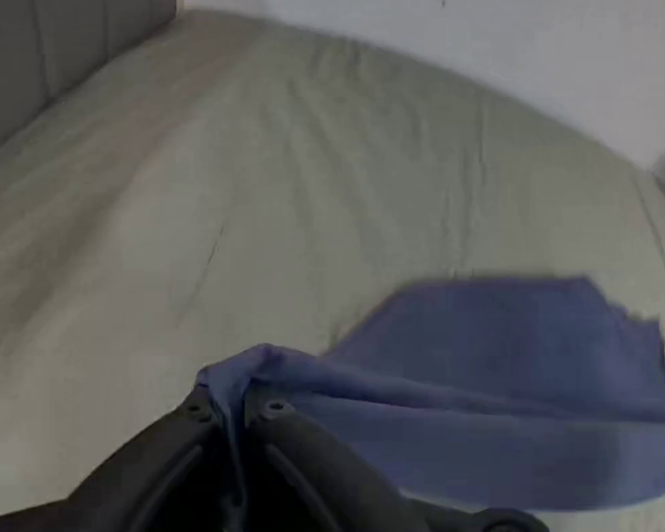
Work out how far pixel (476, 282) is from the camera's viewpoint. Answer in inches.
16 in.
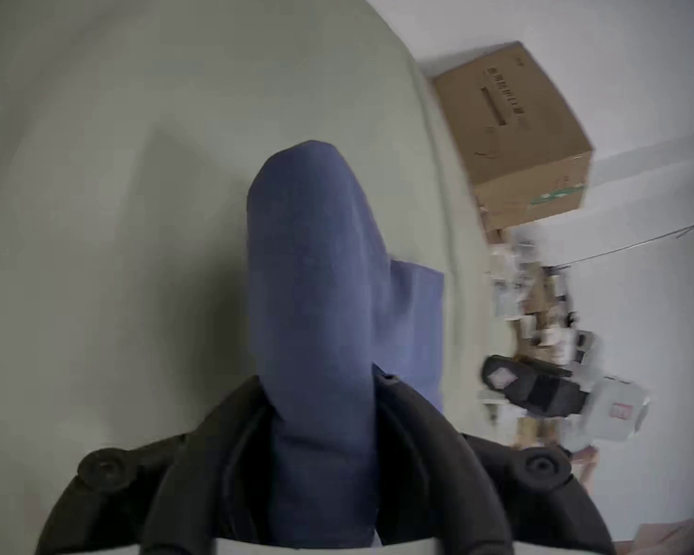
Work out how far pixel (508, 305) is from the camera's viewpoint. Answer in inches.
32 in.
